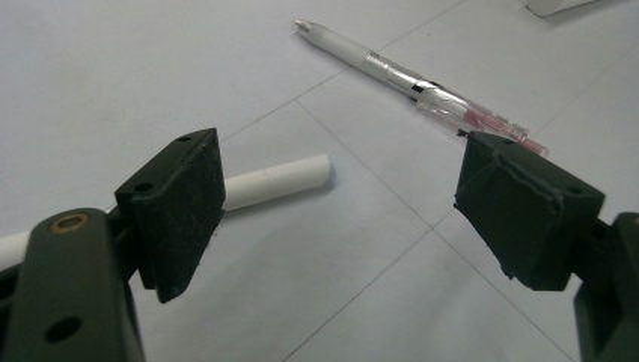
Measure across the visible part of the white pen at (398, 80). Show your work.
Actual size ~ 14.6 cm
Endpoints: (297, 28), (542, 155)
Apparent size = sqrt((542 - 297)**2 + (155 - 28)**2) = 276 px
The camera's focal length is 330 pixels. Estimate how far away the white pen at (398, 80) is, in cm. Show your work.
Distance from the camera = focal length * actual size / apparent size = 330 * 14.6 / 276 = 17.5 cm
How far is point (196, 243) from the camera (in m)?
0.088
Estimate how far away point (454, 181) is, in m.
0.143
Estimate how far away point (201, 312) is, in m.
0.116
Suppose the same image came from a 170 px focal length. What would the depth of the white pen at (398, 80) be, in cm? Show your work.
Distance from the camera = focal length * actual size / apparent size = 170 * 14.6 / 276 = 9.0 cm
